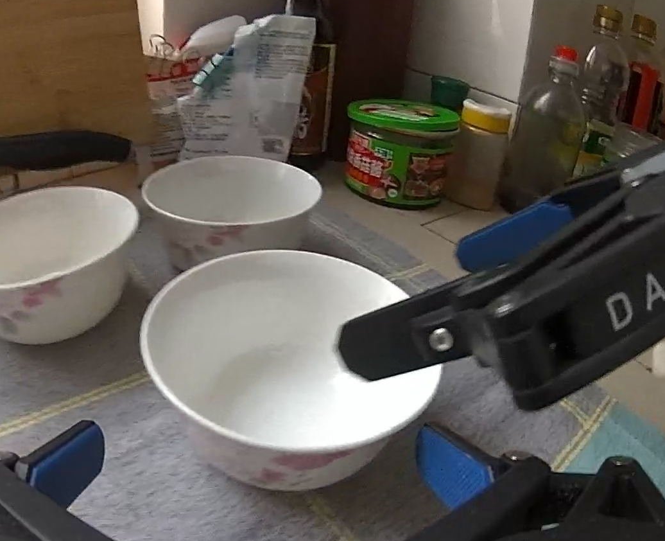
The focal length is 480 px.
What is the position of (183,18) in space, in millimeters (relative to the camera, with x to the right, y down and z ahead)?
(-141, -261, 422)

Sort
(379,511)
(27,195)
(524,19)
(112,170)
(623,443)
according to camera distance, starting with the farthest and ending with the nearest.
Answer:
(524,19), (112,170), (27,195), (623,443), (379,511)

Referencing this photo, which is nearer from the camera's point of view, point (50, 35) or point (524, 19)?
point (50, 35)

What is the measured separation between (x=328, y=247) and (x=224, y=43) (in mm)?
237

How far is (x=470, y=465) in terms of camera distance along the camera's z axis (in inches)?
4.12

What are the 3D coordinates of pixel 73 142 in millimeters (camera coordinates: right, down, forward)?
(-180, -95, 296)

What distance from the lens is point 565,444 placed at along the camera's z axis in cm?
20.8

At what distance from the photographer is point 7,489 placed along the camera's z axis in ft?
0.22

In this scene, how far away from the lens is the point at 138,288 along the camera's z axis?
27.0 cm

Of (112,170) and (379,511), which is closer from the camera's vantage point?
(379,511)

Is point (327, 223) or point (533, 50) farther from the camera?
point (533, 50)

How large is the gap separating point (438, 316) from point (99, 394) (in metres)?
0.17

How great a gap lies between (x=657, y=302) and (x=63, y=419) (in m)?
0.22

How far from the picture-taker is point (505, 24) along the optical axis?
1.381 ft

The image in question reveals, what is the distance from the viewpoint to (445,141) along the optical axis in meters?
0.41

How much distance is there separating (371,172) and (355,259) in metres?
0.12

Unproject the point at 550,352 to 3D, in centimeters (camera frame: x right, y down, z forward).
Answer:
(4.0, 1.4, 8.0)

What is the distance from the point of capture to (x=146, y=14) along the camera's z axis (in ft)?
1.41

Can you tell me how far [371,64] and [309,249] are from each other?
250 millimetres

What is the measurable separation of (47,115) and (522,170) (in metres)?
0.43

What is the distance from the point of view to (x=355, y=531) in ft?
0.53

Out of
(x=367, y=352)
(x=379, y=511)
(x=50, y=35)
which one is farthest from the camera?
(x=50, y=35)

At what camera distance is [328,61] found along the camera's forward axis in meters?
0.42
